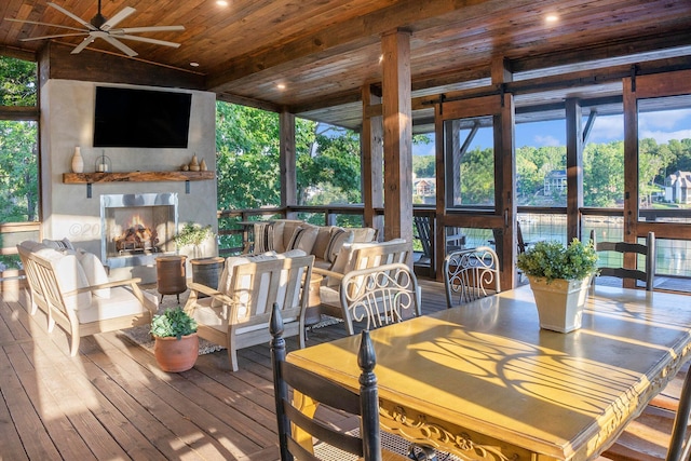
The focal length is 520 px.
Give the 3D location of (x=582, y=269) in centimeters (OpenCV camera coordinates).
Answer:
(92, 15, 203)

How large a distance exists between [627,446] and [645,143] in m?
4.43

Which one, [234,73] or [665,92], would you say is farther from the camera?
[234,73]

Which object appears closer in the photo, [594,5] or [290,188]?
[594,5]

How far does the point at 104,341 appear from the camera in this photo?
190 inches

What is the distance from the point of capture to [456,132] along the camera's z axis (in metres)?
6.98

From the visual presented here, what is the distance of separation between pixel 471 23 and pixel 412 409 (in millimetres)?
4884

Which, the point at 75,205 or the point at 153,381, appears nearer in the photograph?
the point at 153,381

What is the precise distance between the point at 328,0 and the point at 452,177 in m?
3.02

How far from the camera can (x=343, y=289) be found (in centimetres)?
227

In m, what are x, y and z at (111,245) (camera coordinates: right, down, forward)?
(-3.49, 0.23, 7.82)

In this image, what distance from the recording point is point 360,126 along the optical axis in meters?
10.1

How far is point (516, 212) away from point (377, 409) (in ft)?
19.6

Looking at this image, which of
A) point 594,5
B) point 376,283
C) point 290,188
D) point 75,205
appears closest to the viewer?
point 376,283

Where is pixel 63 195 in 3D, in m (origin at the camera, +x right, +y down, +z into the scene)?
(-3.95, -0.48, 7.32)

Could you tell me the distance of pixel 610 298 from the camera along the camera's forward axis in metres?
2.70

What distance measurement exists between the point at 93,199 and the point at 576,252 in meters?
7.16

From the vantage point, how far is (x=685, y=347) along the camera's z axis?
1.95m

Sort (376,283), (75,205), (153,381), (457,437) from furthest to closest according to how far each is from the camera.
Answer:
1. (75,205)
2. (153,381)
3. (376,283)
4. (457,437)

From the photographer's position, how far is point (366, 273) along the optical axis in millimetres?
2496

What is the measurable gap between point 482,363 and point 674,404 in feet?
3.02

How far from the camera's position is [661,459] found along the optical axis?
1.75 meters

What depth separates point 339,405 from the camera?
120 cm
